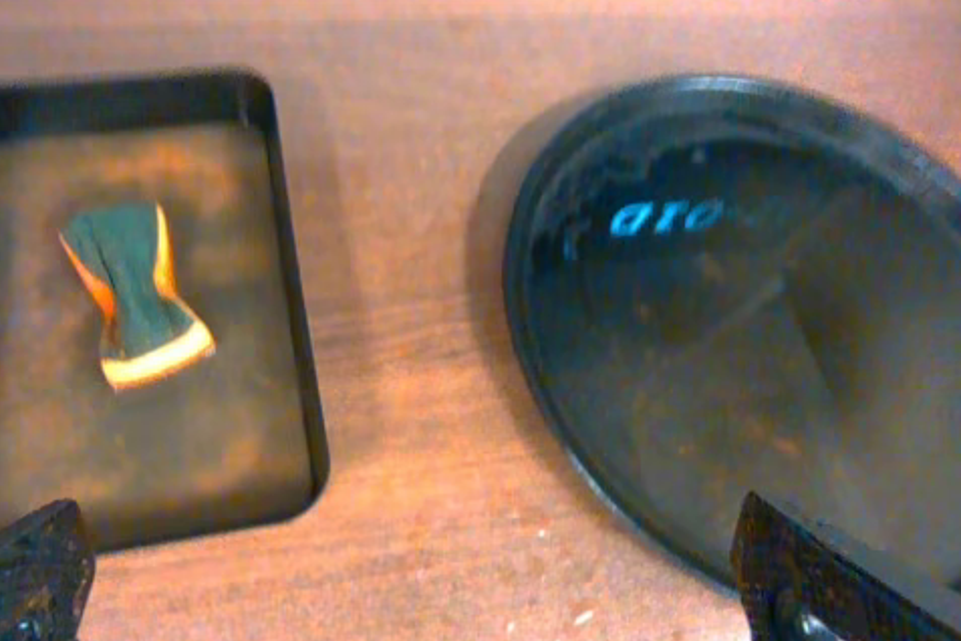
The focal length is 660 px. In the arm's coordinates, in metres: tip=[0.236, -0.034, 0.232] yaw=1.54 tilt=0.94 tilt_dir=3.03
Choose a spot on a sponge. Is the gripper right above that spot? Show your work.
Sponge: at (158, 339)
Spot straight below the gripper: (356, 604)
Offset right in the image ≈ -0.103 m
Offset up in the image ≈ 0.115 m
Image right, in the arm's axes = (cos(yaw), sin(yaw)) = (cos(1.54), sin(1.54)) = (0.031, 1.000)
Image up, in the arm's axes = (-sin(yaw), cos(yaw)) = (-1.000, 0.031)
Move = offset right · image right + offset up · image up = -0.103 · (0.031, 1.000) + 0.115 · (-1.000, 0.031) = (-0.118, -0.099) m
New position = tip + move = (0.236, -0.034) + (-0.118, -0.099) = (0.118, -0.133) m
Length of the move = √((-0.118)² + (-0.099)²) = 0.154 m
Lined up (within 0.02 m)? 0.154 ≥ 0.02, so no
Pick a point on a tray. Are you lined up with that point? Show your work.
Tray: at (188, 458)
Spot straight below the gripper: (356, 604)
Offset right in the image ≈ -0.087 m
Offset up in the image ≈ 0.065 m
Image right, in the arm's axes = (cos(yaw), sin(yaw)) = (cos(1.54), sin(1.54)) = (0.031, 1.000)
Image up, in the arm's axes = (-sin(yaw), cos(yaw)) = (-1.000, 0.031)
Move = offset right · image right + offset up · image up = -0.087 · (0.031, 1.000) + 0.065 · (-1.000, 0.031) = (-0.068, -0.085) m
New position = tip + move = (0.236, -0.034) + (-0.068, -0.085) = (0.168, -0.119) m
Length of the move = √((-0.068)² + (-0.085)²) = 0.109 m
Lined up (within 0.02 m)? 0.109 ≥ 0.02, so no
